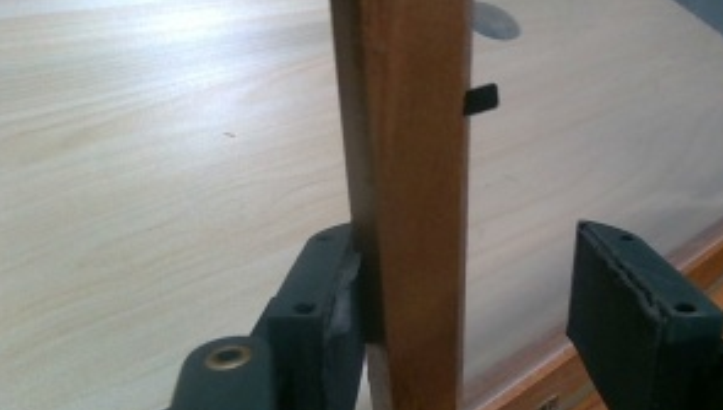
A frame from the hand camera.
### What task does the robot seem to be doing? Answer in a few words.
Gripping an upright wooden piece

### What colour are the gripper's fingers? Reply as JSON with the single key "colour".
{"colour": "black"}

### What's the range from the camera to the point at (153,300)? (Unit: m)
0.204 meters

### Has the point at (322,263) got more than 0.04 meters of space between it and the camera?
Yes

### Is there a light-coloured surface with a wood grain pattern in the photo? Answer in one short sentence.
Yes, there is a pale surface with a wood grain pattern.

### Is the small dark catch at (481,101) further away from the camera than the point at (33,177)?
No

